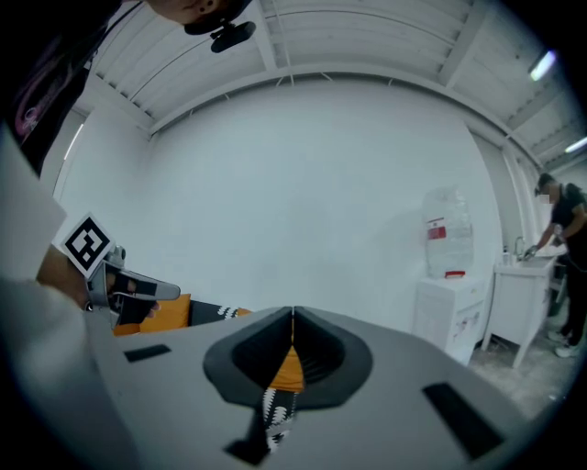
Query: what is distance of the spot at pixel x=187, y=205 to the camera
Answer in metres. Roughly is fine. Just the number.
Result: 1.00
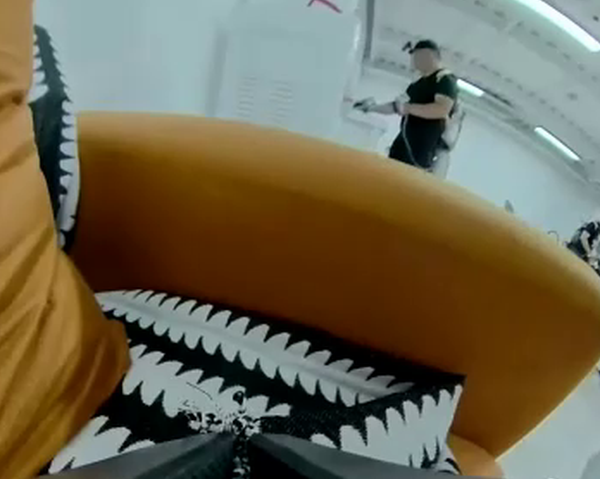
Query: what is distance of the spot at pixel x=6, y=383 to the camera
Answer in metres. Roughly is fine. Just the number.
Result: 0.06
